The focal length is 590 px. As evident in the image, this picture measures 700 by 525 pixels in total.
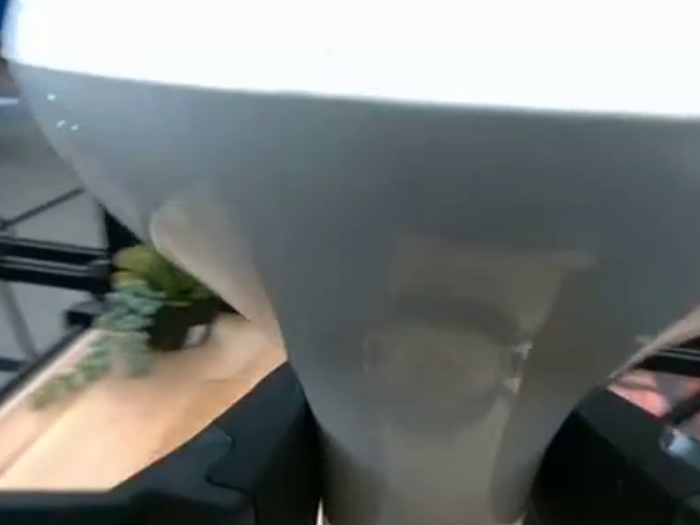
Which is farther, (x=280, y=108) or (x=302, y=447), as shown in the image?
(x=302, y=447)

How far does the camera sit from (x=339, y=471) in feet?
0.268

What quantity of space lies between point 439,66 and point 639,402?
21.12 inches

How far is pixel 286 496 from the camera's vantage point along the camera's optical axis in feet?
0.221

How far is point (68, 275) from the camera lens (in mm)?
659

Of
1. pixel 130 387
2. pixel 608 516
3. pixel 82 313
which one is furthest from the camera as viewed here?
pixel 82 313

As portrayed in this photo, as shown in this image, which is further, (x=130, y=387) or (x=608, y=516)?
(x=130, y=387)

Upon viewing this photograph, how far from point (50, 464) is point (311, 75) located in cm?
46.1

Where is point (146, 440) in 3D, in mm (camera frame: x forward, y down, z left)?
(449, 135, 154)

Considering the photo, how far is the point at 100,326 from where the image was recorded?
1.804ft

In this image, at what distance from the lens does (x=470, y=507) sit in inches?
3.04

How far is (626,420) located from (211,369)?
1.609 ft

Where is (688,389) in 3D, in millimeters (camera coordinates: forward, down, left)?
(523, 117, -310)

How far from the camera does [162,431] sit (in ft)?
1.507

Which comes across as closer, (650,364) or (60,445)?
(60,445)

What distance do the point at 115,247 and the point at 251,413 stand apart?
0.583 meters

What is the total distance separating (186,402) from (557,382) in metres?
0.468

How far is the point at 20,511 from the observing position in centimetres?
3.5

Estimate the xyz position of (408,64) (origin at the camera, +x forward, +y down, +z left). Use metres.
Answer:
(0.046, -0.015, -0.005)

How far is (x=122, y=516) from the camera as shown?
34 millimetres

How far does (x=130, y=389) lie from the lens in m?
0.505

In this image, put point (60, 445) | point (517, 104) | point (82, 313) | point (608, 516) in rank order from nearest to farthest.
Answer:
point (517, 104) → point (608, 516) → point (60, 445) → point (82, 313)

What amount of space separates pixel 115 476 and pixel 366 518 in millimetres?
390
